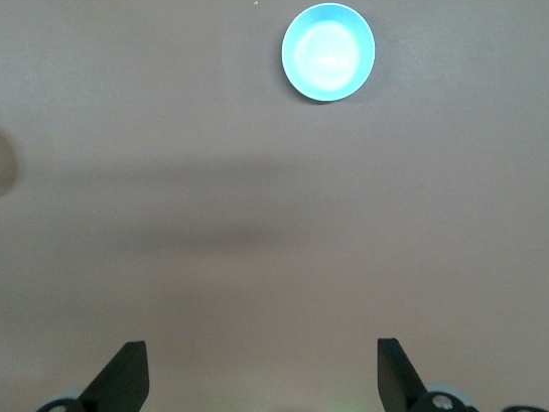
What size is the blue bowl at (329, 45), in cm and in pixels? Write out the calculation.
Actual size ≈ 12.4 cm
Edges: (328, 3), (328, 101)
Apparent size = 101 − 3 = 98 px
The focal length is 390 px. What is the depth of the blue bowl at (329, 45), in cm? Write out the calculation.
Distance = focal length × actual size / apparent size = 390 × 12.4 / 98 = 49.3 cm
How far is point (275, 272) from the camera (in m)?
0.621
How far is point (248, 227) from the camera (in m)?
0.605
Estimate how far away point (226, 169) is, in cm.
58.6
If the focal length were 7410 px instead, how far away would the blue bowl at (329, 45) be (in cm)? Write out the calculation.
Distance = focal length × actual size / apparent size = 7410 × 12.4 / 98 = 937.6 cm
